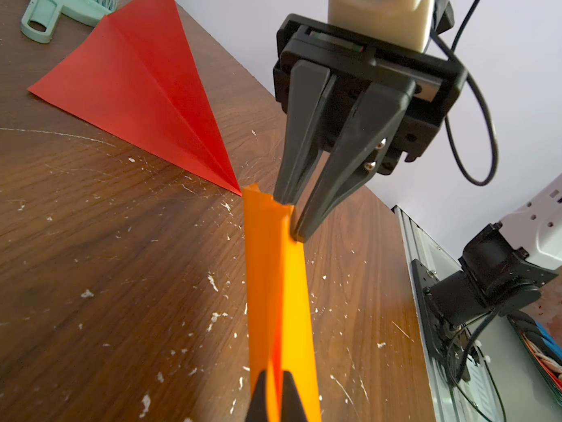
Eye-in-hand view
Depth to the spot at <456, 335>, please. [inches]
14.9 inches.

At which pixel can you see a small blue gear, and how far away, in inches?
Not in this picture.

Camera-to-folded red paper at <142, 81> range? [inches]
11.9 inches.

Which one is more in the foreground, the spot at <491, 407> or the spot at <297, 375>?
The spot at <297, 375>.

